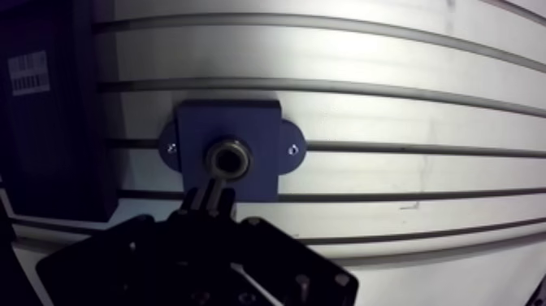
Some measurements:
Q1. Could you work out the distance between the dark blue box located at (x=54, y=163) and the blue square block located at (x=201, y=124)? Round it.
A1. approximately 16cm

